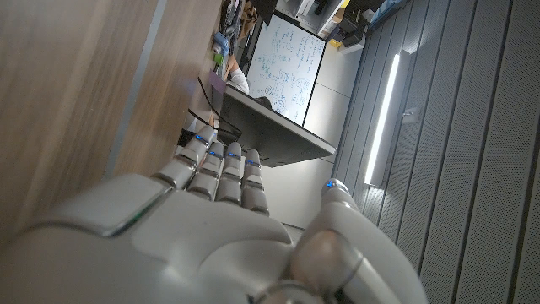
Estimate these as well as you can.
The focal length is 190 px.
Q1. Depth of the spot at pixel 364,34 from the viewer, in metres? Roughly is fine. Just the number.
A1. 2.42

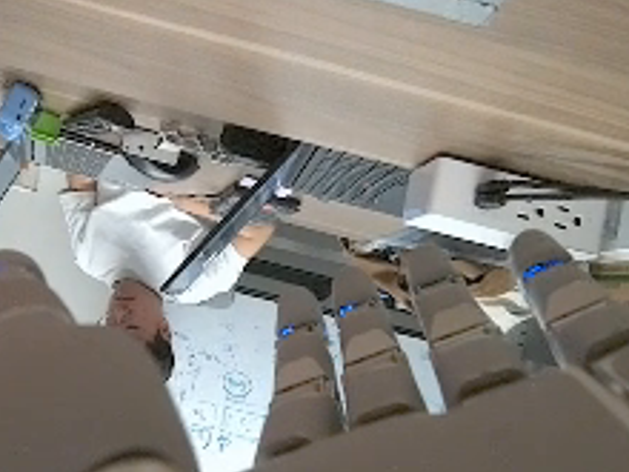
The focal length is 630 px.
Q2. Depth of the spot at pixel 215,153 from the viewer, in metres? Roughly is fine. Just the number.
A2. 0.81

